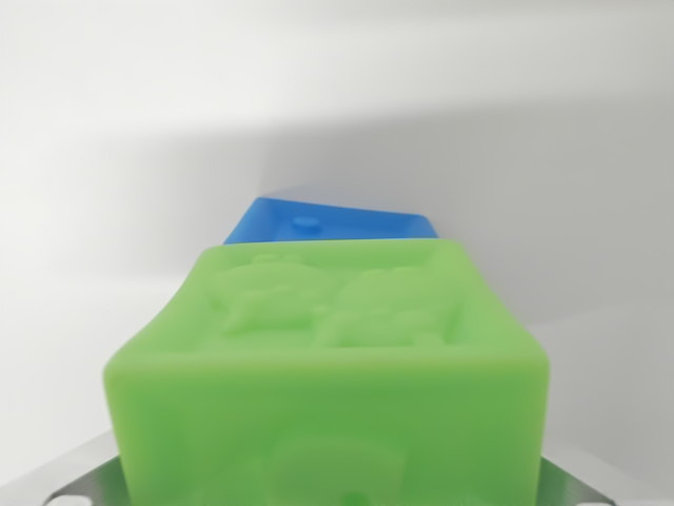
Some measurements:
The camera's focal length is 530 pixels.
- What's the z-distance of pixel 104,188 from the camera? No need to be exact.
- It's about 6 inches away.
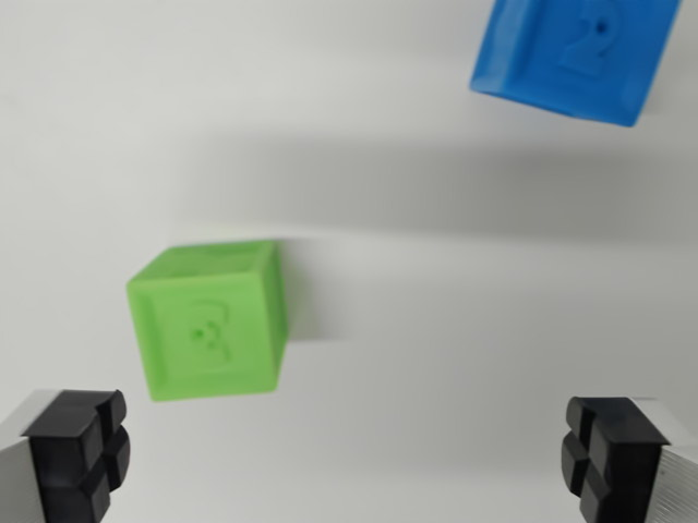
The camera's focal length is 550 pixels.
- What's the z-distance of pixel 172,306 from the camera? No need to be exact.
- It's about 9 inches away.
